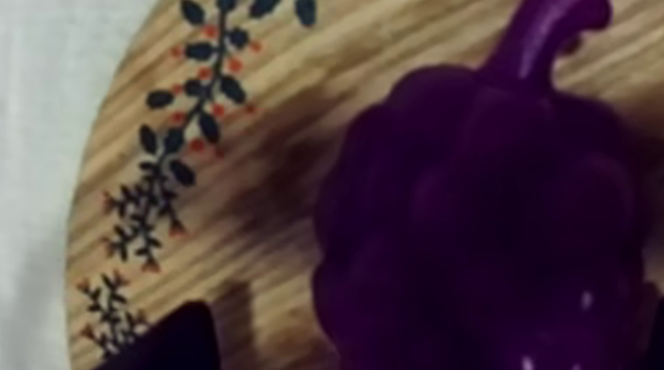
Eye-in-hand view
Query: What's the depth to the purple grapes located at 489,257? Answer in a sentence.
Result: The depth at the purple grapes located at 489,257 is 10.5 cm.
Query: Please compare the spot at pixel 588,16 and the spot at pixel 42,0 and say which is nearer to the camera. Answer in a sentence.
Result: Of the spot at pixel 588,16 and the spot at pixel 42,0, the camera is closer to the spot at pixel 588,16.
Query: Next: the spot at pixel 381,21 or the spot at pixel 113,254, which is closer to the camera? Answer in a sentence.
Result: Looking at the spot at pixel 381,21 and the spot at pixel 113,254, what sits nearer the lens is the spot at pixel 381,21.
